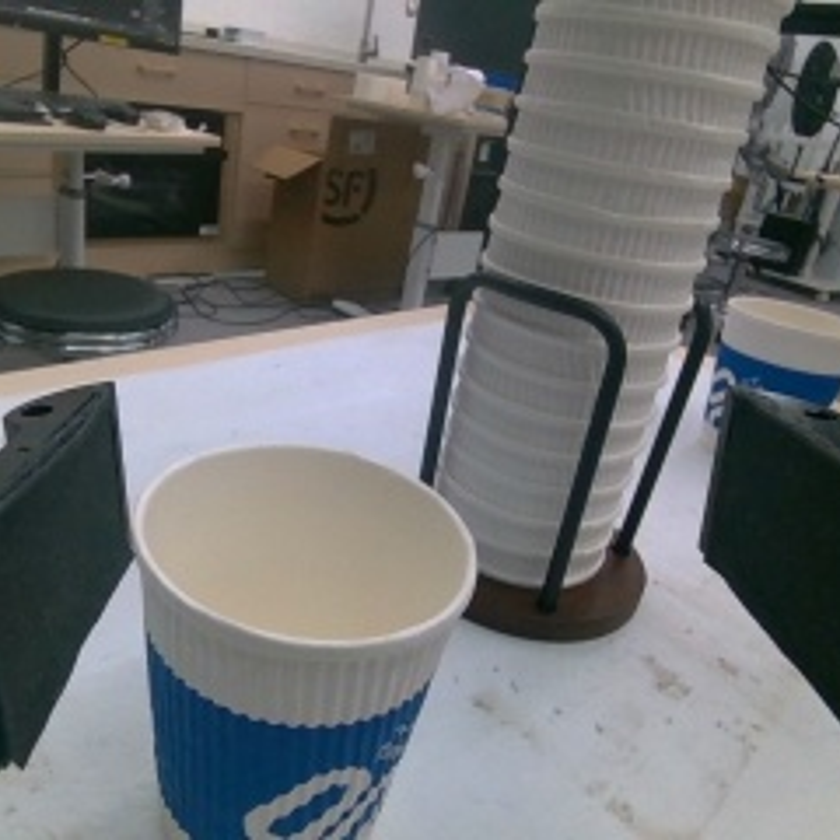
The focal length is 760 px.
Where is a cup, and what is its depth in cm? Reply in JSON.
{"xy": [306, 554], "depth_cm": 20.6}
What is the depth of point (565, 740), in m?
0.24
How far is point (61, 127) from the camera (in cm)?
146.5
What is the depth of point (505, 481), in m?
0.28
